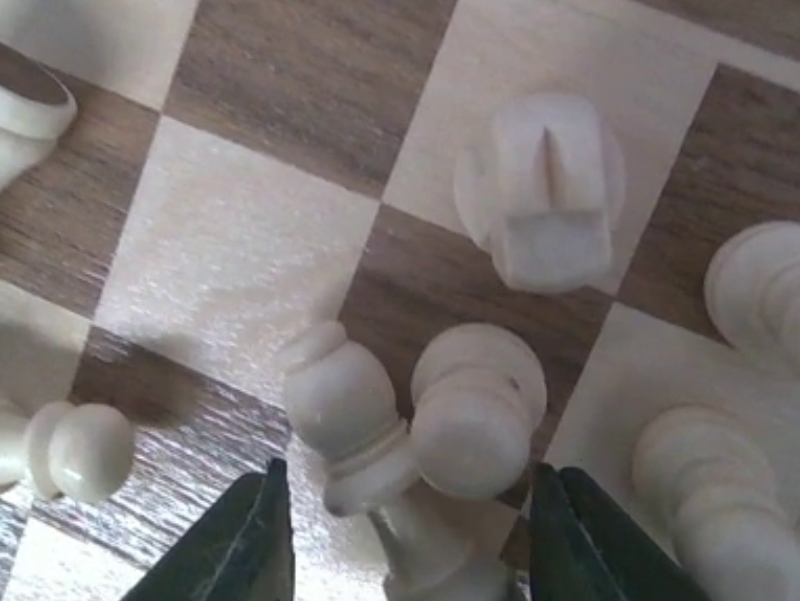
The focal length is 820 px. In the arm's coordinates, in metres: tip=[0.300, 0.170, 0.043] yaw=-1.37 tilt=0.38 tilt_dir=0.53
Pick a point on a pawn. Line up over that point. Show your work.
Pawn: pixel (476, 388)
Where the gripper would land: (411, 513)
Offset right in the image ≈ 0.008 m
Offset up in the image ≈ 0.020 m
Image right, in the arm's axes = (cos(yaw), sin(yaw)) = (cos(-1.37), sin(-1.37)) = (0.199, -0.980)
Image up, in the arm's axes = (-sin(yaw), cos(yaw)) = (0.980, 0.199)
Move = offset right × image right + offset up × image up = 0.008 × (0.199, -0.980) + 0.020 × (0.980, 0.199) = (0.021, -0.004) m
Goal = tip + move = (0.300, 0.170) + (0.021, -0.004) = (0.321, 0.166) m
Distance to move = √(0.021² + (-0.004)²) = 0.021 m
Already lined up (within 0.02 m)? 0.021 ≥ 0.02, so no
